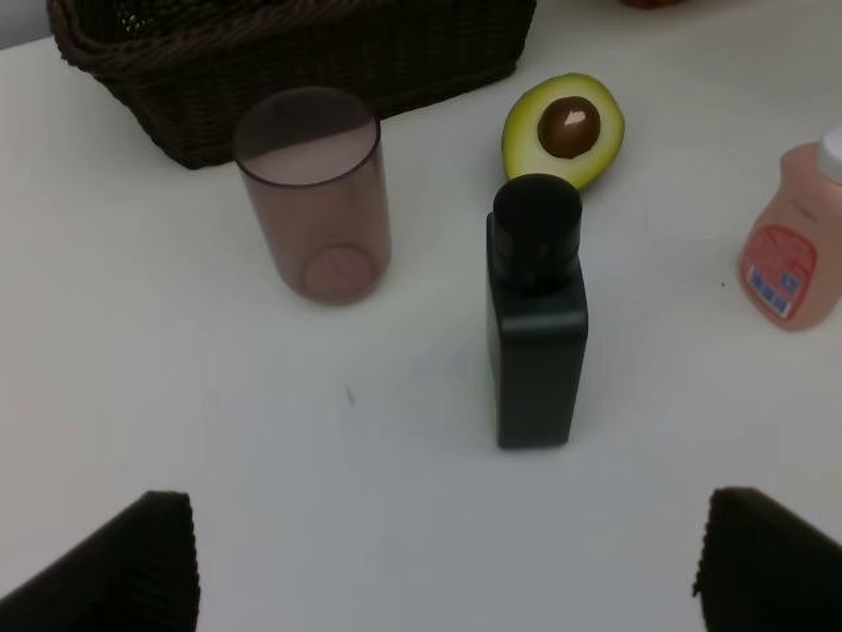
With respect to the fingers, the pump bottle near (536, 314) is located on the right.
Relative to the jaws, the side-to-side position of the cup near (313, 195) is 0.052 m left.
The depth of the cup near (313, 195) is 0.347 m.
